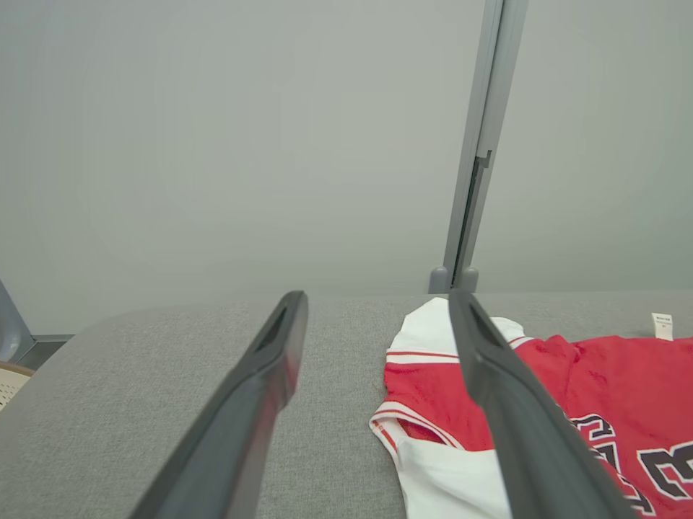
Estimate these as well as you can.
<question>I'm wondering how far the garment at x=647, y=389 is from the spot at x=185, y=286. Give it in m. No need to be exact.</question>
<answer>0.82 metres.</answer>
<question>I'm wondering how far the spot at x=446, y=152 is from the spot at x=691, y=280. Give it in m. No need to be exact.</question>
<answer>0.77 metres.</answer>
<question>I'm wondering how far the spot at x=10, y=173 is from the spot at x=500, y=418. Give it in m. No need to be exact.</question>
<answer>0.90 metres.</answer>
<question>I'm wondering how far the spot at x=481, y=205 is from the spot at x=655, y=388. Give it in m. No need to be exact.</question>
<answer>0.50 metres.</answer>
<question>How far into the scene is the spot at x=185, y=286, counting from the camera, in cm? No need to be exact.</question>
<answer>81 centimetres.</answer>
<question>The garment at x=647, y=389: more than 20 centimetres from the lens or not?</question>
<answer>Yes.</answer>
